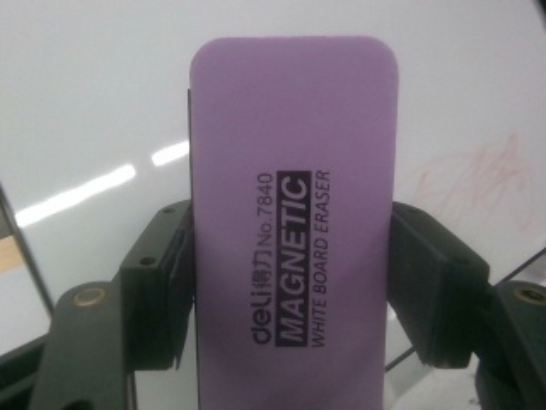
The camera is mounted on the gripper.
the spot at pixel (164, 378) distance to camera:
16.6 centimeters.
estimated depth of the spot at pixel (91, 195):
16.7 centimeters.
depth reading for the spot at pixel (144, 316):
6.7 centimeters.
the spot at pixel (335, 286) distance from viewpoint:
8.6 centimeters.
the spot at pixel (311, 289) distance from viewpoint:
8.6 centimeters.
closest to lens, the spot at pixel (446, 267) or the spot at pixel (128, 60):
The spot at pixel (446, 267).
